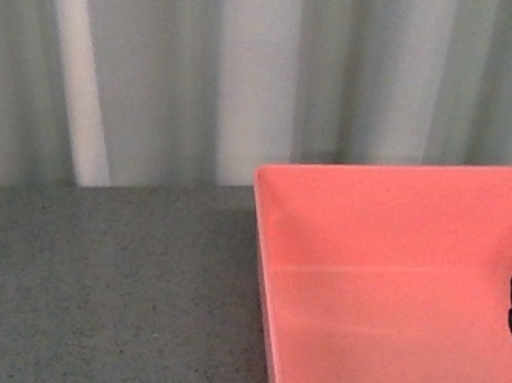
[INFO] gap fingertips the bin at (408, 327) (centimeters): 45
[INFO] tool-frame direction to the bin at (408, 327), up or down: down
